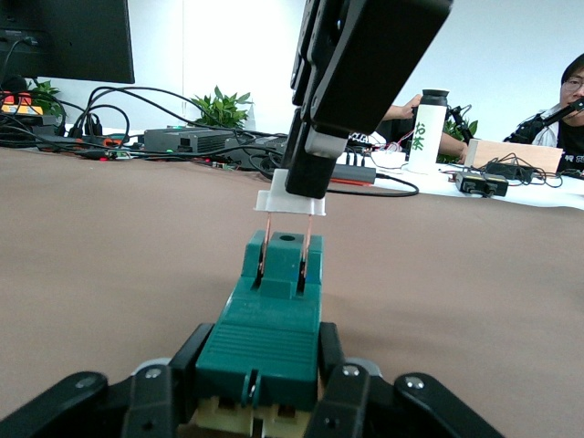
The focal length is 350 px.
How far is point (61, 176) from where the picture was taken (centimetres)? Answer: 49.8 cm
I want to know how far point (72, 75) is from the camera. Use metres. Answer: 0.800 m
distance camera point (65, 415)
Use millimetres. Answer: 95 mm
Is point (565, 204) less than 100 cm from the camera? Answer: Yes
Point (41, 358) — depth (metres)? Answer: 0.160 m
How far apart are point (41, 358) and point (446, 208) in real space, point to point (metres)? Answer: 0.501 m
